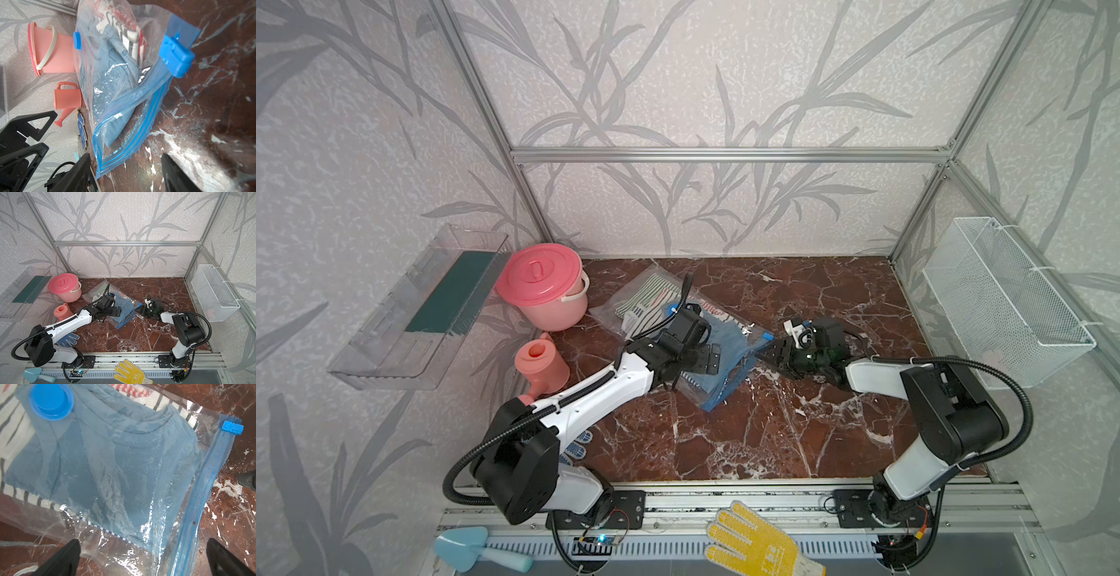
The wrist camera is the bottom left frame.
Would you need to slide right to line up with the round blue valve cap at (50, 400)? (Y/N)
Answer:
N
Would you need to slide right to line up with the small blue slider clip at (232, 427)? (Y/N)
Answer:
Y
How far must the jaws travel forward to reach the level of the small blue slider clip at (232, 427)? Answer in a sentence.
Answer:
To be level with the small blue slider clip at (232, 427), the gripper must still advance 15.2 cm.
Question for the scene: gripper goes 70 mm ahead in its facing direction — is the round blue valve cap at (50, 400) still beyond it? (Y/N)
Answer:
Y
